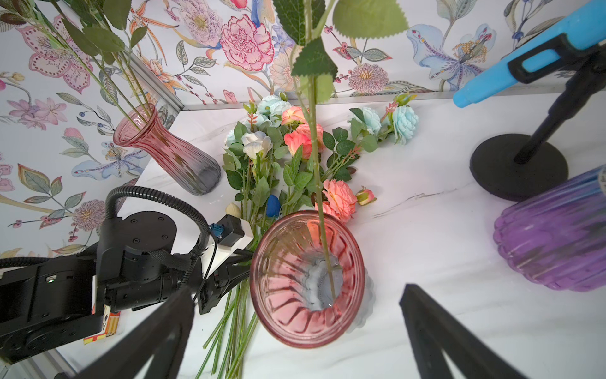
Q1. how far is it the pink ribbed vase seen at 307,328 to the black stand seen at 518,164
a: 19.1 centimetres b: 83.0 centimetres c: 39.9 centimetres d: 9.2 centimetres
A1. c

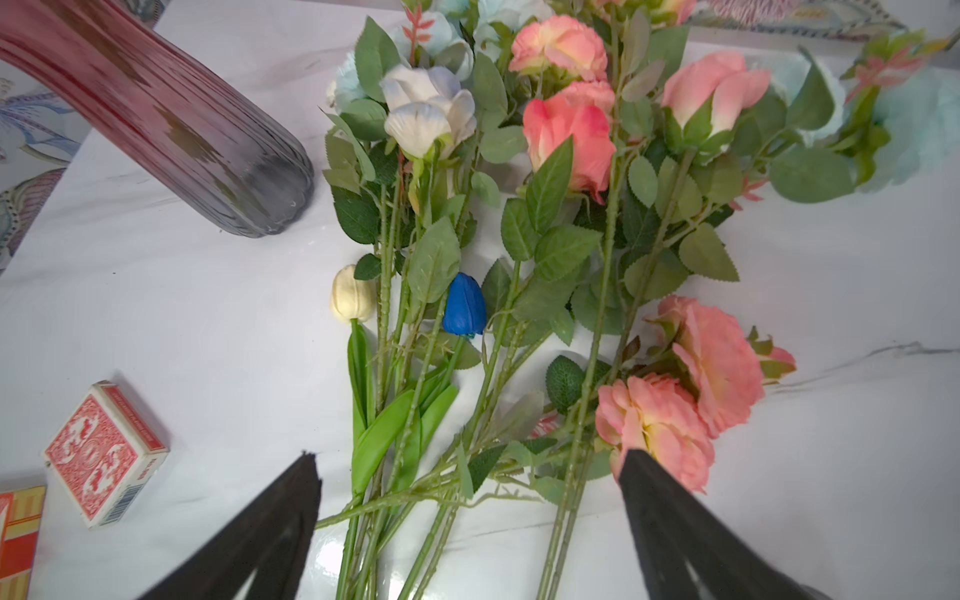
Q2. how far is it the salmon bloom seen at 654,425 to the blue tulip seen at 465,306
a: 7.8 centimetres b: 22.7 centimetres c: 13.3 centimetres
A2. c

